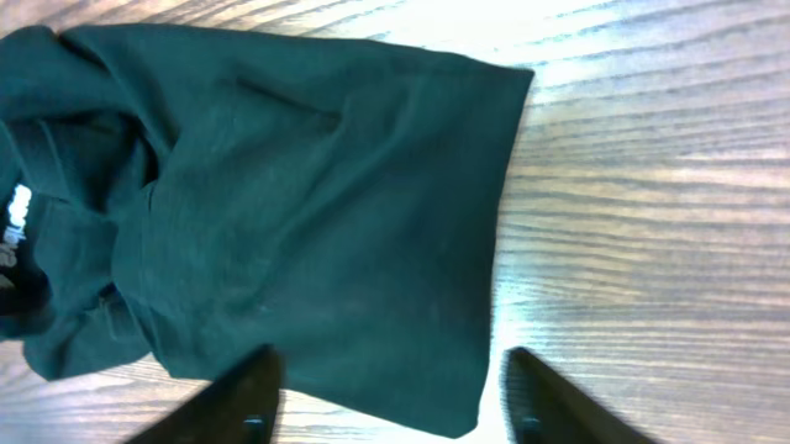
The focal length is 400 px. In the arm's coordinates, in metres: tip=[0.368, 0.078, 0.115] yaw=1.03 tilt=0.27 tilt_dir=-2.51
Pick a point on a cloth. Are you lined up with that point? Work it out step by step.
Cloth: at (259, 172)
Going straight down, the gripper lands at: (449, 219)
Gap right in the image ≈ -0.096 m
Gap up in the image ≈ 0.020 m
Image right, in the arm's axes = (cos(yaw), sin(yaw)) = (cos(1.03), sin(1.03)) = (0.515, 0.857)
Image up, in the arm's axes = (-sin(yaw), cos(yaw)) = (-0.857, 0.515)
Move = gap right * image right + gap up * image up = -0.096 * (0.515, 0.857) + 0.020 * (-0.857, 0.515) = (-0.067, -0.072) m
New position = tip + move = (0.368, 0.078) + (-0.067, -0.072) = (0.301, 0.006) m
Length of the move = sqrt((-0.067)^2 + (-0.072)^2) = 0.098 m
Lined up (within 0.02 m)? 0.098 >= 0.02, so no
